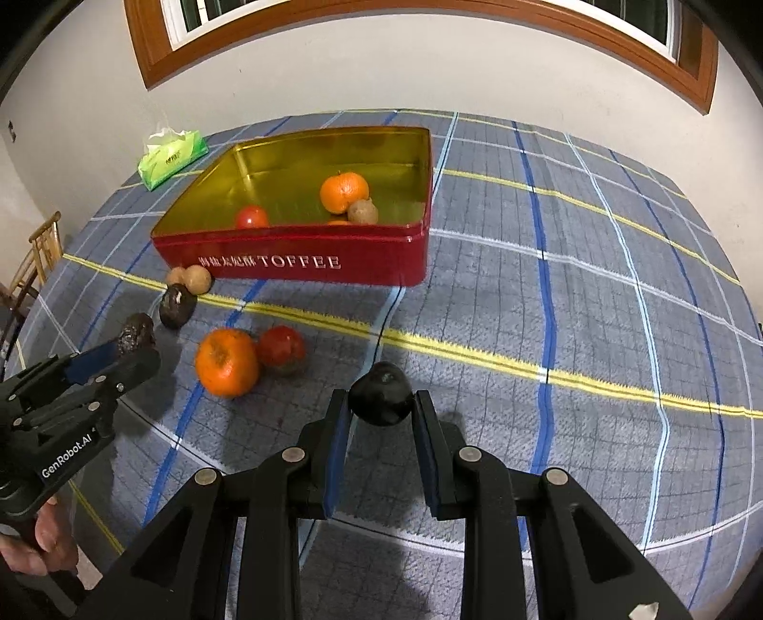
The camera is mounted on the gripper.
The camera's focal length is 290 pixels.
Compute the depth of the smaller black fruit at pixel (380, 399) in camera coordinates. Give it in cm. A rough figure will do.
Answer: approx. 11 centimetres
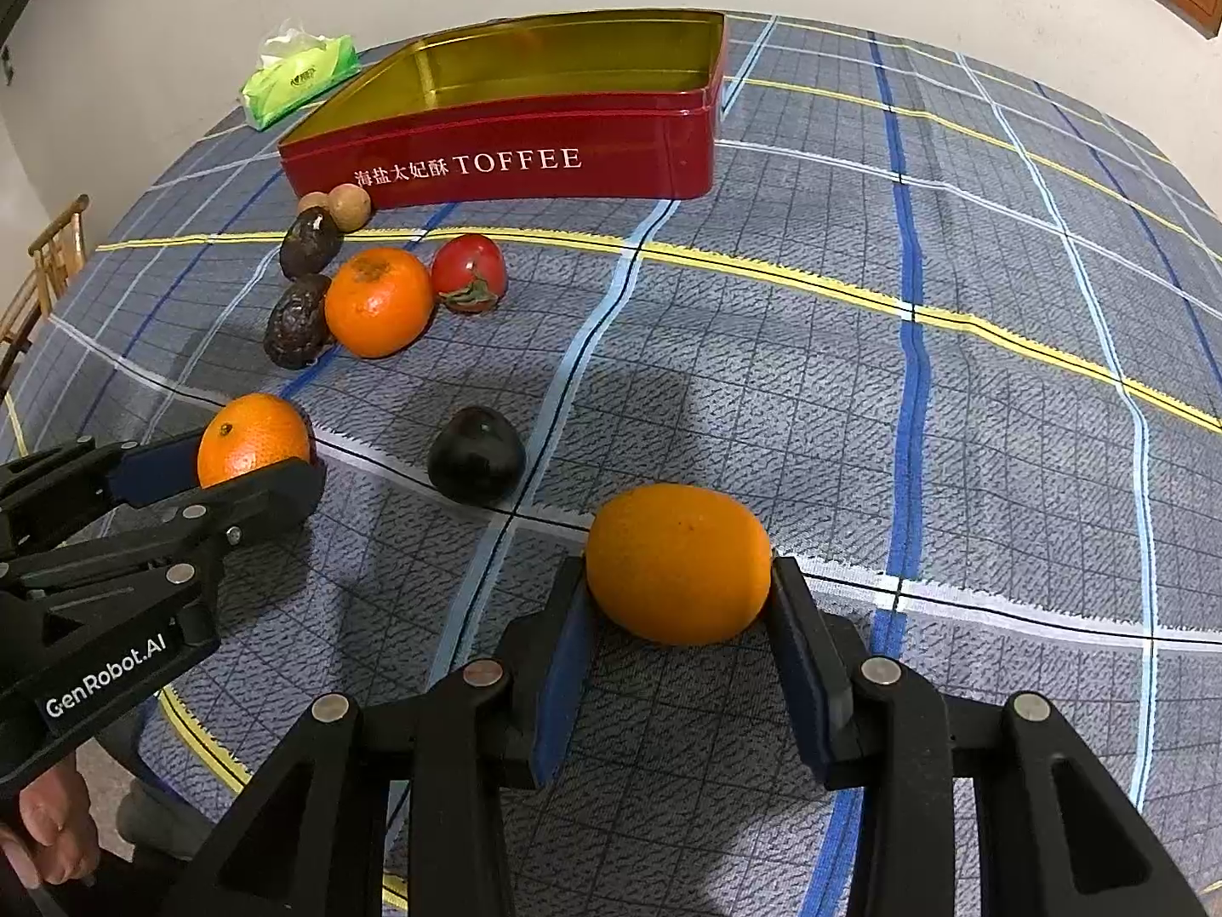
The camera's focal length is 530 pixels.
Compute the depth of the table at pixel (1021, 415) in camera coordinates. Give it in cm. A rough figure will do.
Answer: approx. 15 centimetres
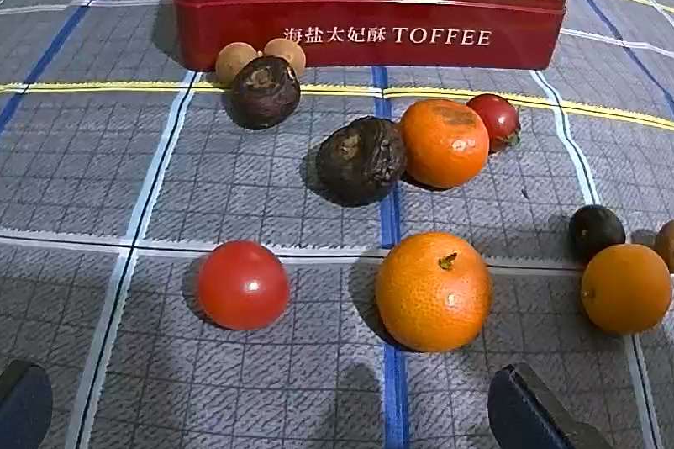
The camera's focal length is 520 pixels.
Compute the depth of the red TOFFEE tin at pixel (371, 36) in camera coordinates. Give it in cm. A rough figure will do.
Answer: approx. 27 centimetres
